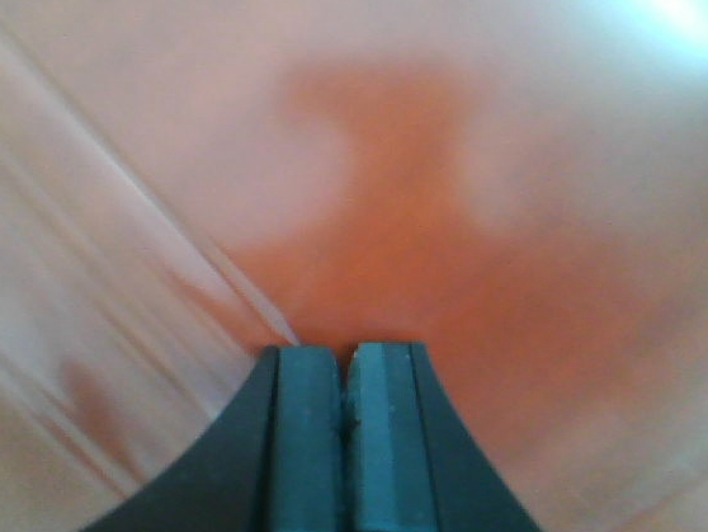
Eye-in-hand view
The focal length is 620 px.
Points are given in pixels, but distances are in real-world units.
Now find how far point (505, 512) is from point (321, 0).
roughly 80 millimetres
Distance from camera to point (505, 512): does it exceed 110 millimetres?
no
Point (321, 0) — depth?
roughly 102 millimetres
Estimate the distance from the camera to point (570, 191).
roughly 114 millimetres
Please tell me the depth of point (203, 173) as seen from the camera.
roughly 111 millimetres
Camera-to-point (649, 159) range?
roughly 114 millimetres
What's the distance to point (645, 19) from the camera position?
roughly 103 millimetres
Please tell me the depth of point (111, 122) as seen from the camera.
roughly 109 millimetres
